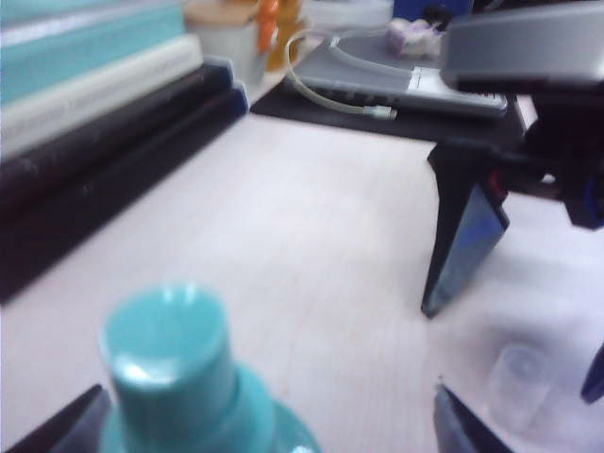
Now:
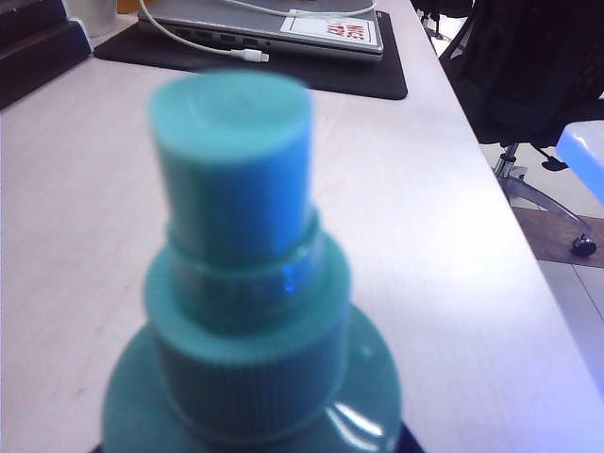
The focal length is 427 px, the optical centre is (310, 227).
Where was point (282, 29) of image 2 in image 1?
[410, 88]
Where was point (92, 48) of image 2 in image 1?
[250, 106]
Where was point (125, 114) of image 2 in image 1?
[283, 164]
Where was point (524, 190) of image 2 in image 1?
out of view
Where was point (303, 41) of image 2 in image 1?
[428, 99]
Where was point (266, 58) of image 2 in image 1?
[395, 114]
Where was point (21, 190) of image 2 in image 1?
[216, 224]
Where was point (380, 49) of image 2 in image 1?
[503, 108]
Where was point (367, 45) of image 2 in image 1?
[490, 103]
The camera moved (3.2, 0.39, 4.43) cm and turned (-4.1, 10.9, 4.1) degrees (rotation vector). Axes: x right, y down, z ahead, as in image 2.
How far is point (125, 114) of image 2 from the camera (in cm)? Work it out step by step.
Same point in image 1: (283, 164)
Lens distortion: small
Corrected for the turn = (283, 164) rotated by (4.1, -10.9, -4.1) degrees = (193, 135)
Disparity in x = 193 - 125 = 68 px
Pixels from centre = 193 - 310 = -117 px
Depth = (focal length × move right - pixels from centre × move ahead) / disparity = (427 × 3.2 - (-117) × 4.43) / 68 = (1366.4 - (-518.31)) / 68 = 1884.71 / 68 = 27.7 cm
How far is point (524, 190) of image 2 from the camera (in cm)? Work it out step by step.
Same point in image 1: out of view, so can't triangulate
Depth ≈ 128.6 cm
